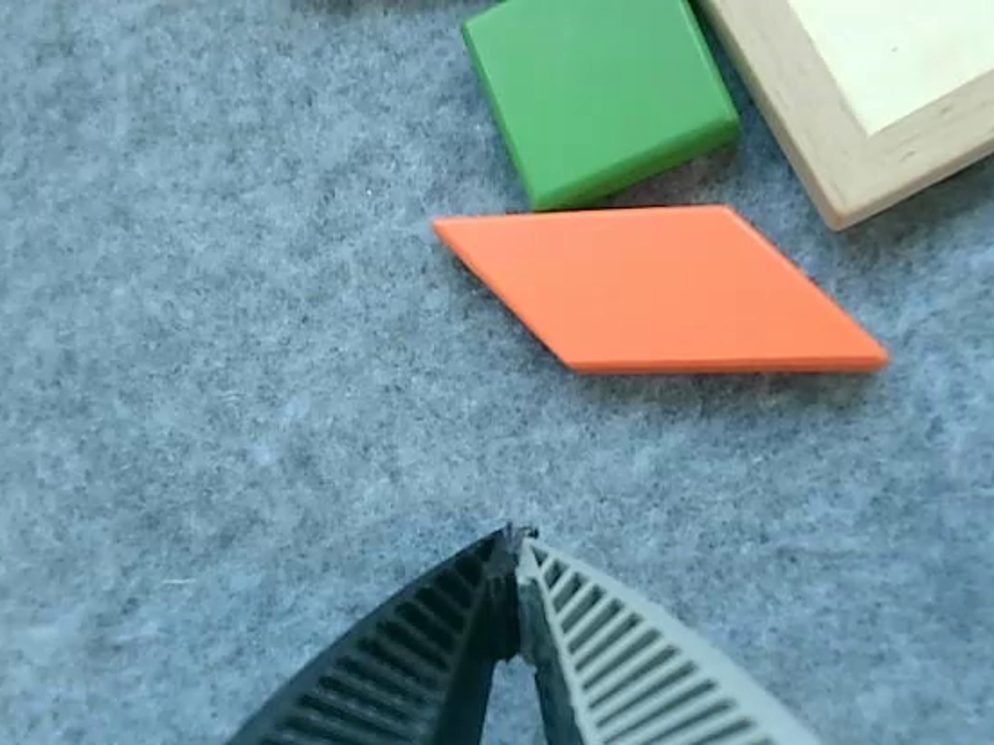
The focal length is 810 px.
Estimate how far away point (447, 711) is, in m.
0.095
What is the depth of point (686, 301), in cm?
12.4
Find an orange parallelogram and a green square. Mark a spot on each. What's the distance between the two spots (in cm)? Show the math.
Orange parallelogram: at (663, 287), depth ≈ 12.5 cm
Green square: at (600, 90), depth ≈ 12.8 cm
Difference in the image plane ≈ 3.3 cm
Depth difference = 12.8 - 12.5 = 0.3 cm
Distance = √(difference in the image plane² + depth difference²) = √(3.3² + 0.3²) = 3.3 cm
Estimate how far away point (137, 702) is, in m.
0.148
